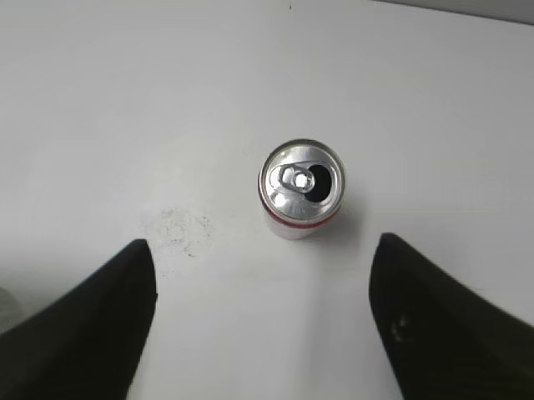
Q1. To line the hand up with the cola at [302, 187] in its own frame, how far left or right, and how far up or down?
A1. right: 2.5 centimetres, then down: 3.1 centimetres

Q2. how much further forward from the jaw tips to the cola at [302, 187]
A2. roughly 12.5 centimetres

